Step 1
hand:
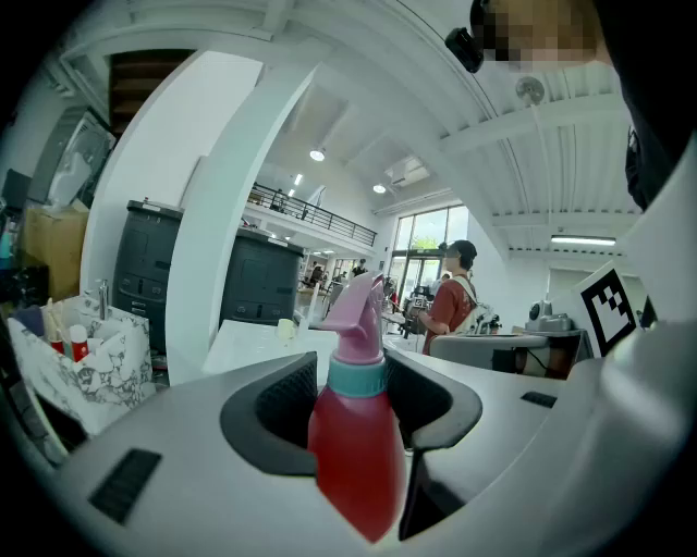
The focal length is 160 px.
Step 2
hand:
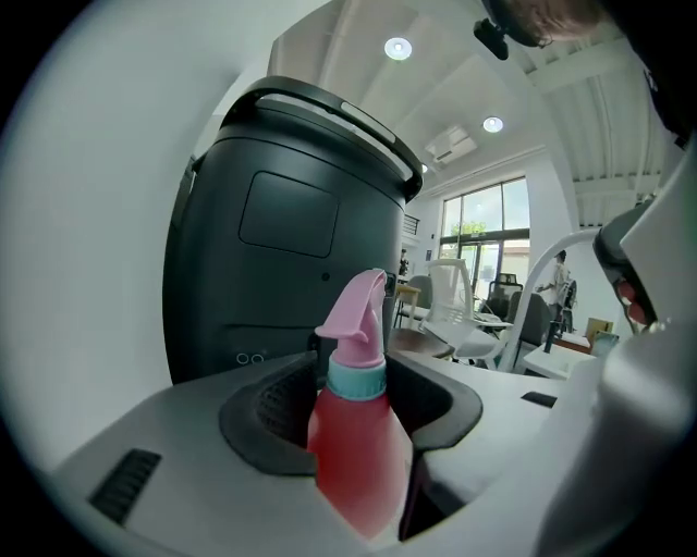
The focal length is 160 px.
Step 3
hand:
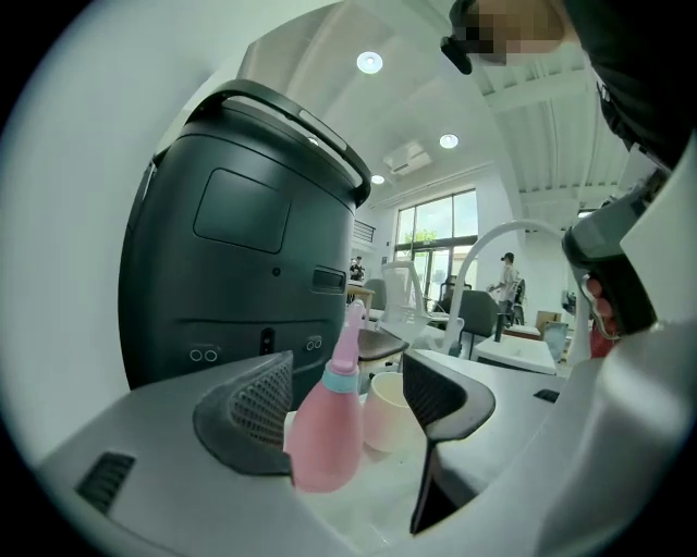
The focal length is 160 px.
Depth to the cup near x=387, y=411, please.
That's 18 cm.
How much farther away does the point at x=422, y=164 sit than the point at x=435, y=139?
Estimated 100 cm.
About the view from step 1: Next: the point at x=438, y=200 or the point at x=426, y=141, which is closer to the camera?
The point at x=426, y=141 is in front.
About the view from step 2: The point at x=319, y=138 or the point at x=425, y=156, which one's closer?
The point at x=319, y=138 is nearer the lens.
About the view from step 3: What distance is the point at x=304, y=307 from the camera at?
Somewhere near 36 cm.
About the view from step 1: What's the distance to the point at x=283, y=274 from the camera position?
The depth is 108 cm.
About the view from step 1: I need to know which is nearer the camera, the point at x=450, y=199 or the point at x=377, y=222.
The point at x=450, y=199, I think.
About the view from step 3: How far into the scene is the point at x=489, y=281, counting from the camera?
Roughly 363 cm.
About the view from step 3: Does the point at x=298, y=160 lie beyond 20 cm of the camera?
Yes.
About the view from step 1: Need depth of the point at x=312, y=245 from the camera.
Looks like 690 cm.
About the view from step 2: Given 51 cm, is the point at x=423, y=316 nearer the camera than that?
No.
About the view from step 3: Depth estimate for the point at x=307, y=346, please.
About 37 cm.
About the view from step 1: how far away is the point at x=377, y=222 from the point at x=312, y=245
Roughly 329 cm in a straight line.
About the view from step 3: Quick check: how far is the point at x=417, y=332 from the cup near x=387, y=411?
About 80 cm.
